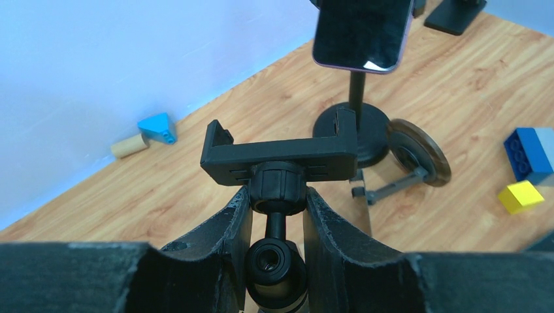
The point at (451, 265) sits 34 mm from the camera.
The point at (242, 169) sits 129 mm from the camera.
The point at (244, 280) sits 103 mm from the camera.
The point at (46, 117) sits 362 mm from the camera.
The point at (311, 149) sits 119 mm from the camera.
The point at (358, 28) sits 217 mm from the camera.
